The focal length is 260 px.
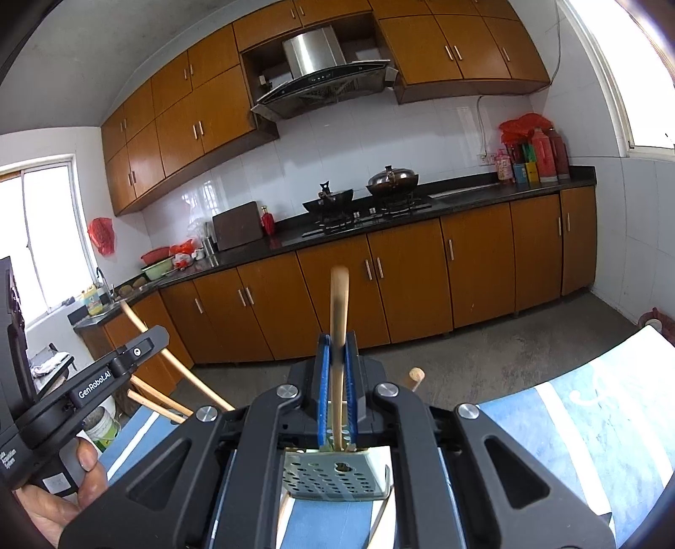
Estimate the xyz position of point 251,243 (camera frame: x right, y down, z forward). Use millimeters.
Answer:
(-624, -221, 1817)

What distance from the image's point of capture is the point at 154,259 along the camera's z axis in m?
1.852

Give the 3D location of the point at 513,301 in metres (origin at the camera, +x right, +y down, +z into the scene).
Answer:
(1.052, 0.161, 1.291)

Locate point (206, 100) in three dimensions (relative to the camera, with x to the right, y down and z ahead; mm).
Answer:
(-882, -1174, 1305)

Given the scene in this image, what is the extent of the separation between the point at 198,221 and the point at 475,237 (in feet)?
6.719

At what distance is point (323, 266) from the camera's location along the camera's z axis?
54.04 inches

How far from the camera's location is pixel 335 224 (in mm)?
1441

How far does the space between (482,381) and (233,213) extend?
1994 mm

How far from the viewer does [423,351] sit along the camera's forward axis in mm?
1400

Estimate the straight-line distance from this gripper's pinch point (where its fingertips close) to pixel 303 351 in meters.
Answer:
1.537

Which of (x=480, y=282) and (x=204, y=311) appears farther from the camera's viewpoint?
(x=204, y=311)

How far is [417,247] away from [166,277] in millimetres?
1841

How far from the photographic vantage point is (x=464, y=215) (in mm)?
1179

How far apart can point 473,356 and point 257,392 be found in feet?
4.208

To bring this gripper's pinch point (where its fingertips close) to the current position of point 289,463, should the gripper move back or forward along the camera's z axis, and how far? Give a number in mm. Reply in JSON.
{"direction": "forward", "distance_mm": 74}

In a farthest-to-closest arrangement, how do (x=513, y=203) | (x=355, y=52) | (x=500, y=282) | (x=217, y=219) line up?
(x=217, y=219) → (x=355, y=52) → (x=500, y=282) → (x=513, y=203)

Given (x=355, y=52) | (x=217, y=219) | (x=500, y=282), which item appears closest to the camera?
(x=500, y=282)

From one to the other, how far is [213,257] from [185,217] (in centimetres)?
61.3

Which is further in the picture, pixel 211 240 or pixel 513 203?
pixel 211 240

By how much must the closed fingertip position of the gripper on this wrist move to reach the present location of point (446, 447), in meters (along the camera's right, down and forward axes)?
(0.033, 0.017, -0.067)

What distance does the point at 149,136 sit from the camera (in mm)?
1430

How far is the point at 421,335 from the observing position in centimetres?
144.8

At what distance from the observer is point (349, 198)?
1.483 meters

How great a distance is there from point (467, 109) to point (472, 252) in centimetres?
112.5

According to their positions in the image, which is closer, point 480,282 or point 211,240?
point 480,282

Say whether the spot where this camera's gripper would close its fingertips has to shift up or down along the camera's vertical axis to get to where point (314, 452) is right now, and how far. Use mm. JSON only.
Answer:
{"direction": "down", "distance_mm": 120}

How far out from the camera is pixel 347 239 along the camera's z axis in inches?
51.50
